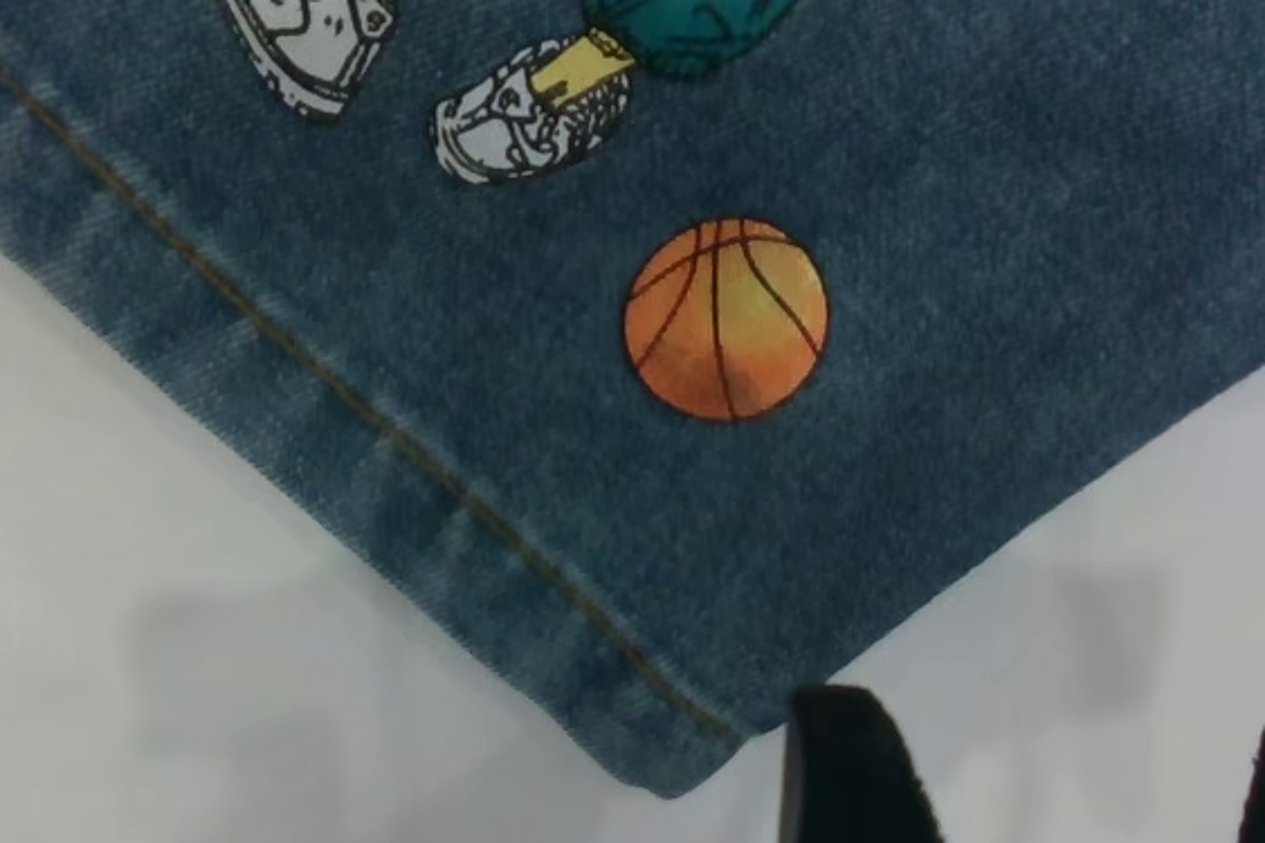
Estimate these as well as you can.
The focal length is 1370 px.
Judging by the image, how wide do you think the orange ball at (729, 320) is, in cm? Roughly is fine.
approx. 3cm
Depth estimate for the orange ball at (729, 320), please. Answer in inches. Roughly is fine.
approx. 8in
